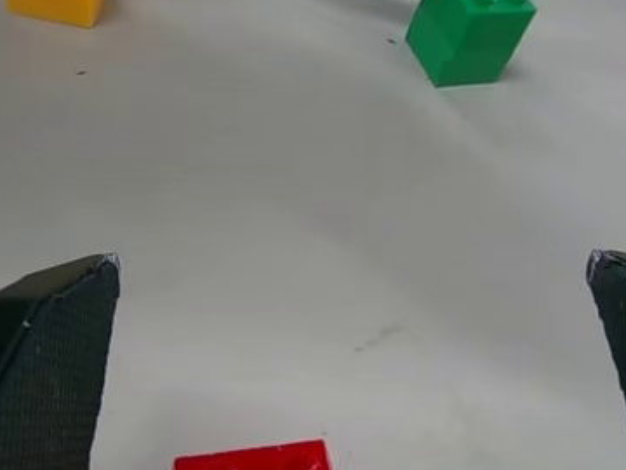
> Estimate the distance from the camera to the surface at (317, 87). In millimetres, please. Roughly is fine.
The camera is 253 mm from the surface at (317, 87).
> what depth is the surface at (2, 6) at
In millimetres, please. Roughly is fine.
236 mm from the camera.
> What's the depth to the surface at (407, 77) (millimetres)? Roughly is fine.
Somewhere near 272 mm.
